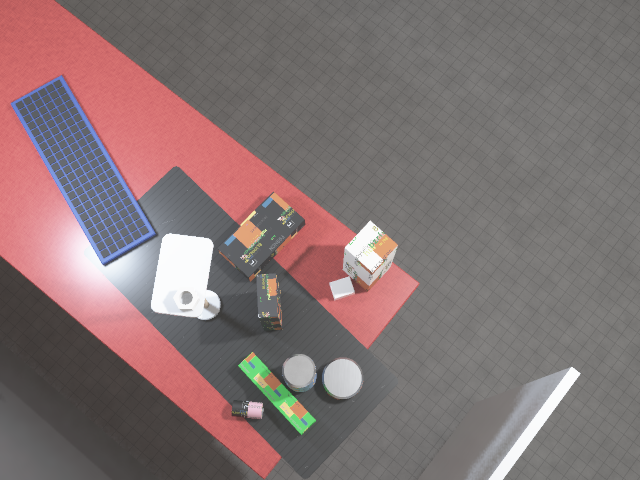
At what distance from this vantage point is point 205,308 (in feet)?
6.081

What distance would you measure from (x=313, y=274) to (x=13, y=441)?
68.9 centimetres

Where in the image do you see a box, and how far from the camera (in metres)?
[277,393], 1.781 metres

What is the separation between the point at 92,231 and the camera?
1887 mm

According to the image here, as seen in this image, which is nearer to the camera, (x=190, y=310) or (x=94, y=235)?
(x=190, y=310)

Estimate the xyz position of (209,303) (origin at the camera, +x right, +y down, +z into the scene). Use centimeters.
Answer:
(-23.3, 13.4, 185.7)

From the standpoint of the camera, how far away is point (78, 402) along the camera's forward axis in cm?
269.8

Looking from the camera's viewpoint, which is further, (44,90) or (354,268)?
(44,90)

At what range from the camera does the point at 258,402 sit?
5.889 ft

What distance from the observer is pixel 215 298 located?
6.101ft

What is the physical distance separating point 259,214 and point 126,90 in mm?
436

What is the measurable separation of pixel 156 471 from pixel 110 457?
311 mm

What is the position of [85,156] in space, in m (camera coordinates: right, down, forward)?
(-0.515, -0.183, 1.931)

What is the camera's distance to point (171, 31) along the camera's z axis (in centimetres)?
299.7

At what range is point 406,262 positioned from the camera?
2798 millimetres

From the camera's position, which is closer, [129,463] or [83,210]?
[83,210]

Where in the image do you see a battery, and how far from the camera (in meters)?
(247, 409), 1.779 meters

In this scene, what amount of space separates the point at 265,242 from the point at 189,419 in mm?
1034

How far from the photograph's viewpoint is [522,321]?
9.022ft
